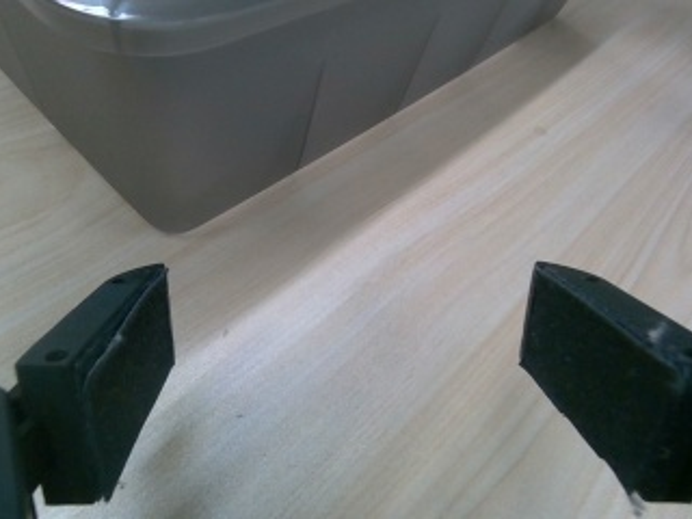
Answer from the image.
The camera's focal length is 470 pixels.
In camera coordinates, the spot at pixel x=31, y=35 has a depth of 4.6 inches.
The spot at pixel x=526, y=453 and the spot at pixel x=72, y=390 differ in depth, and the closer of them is the spot at pixel x=72, y=390.
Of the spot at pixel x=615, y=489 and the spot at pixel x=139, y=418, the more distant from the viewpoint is the spot at pixel x=615, y=489.
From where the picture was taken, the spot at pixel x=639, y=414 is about 2.8 inches away.
